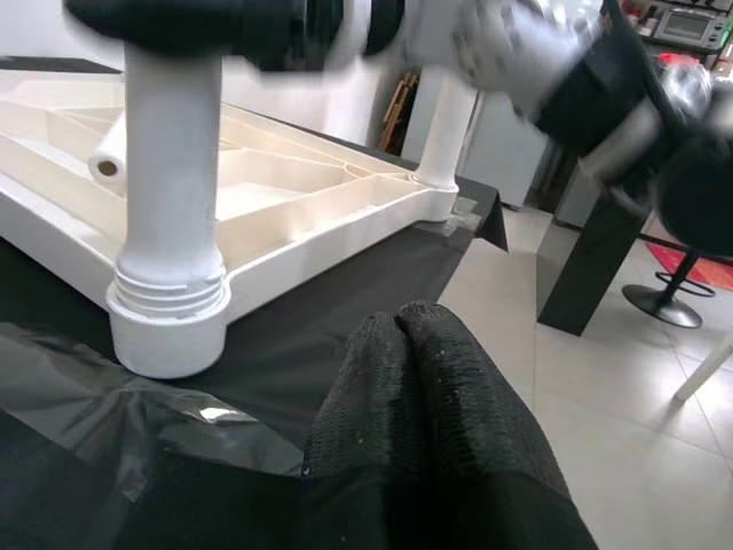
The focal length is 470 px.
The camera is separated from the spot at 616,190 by 23.6 cm.
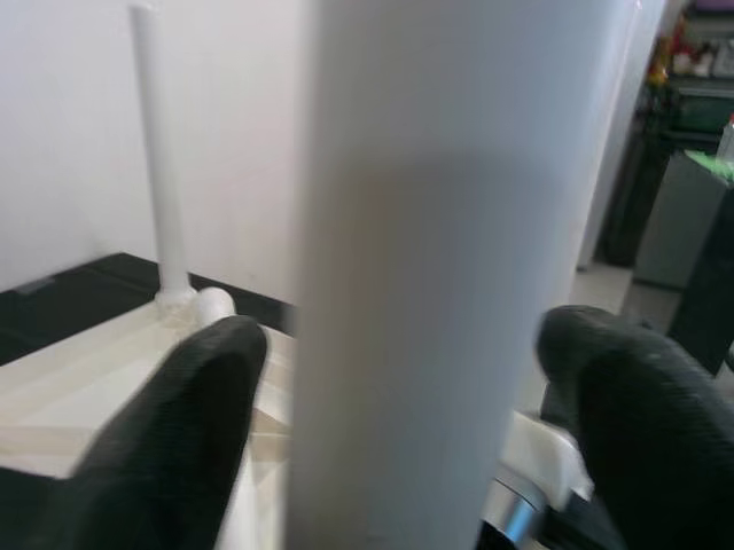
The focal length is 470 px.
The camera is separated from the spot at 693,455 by 6.1 cm.
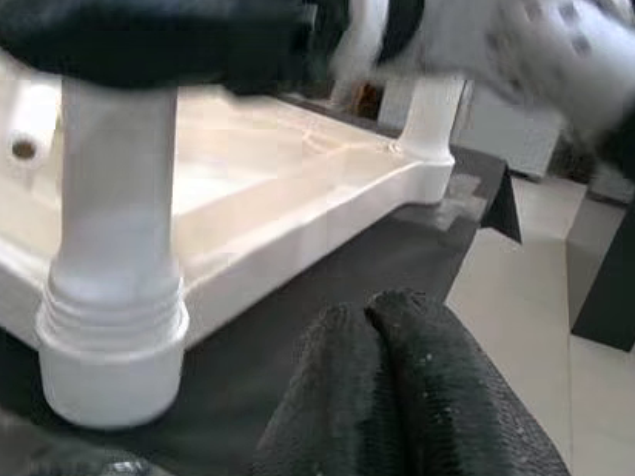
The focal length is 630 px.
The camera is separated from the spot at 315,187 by 41.6 cm.
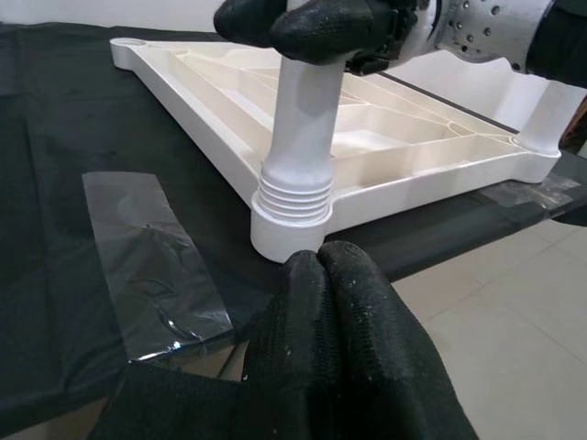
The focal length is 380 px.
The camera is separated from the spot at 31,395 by 14.9 cm.
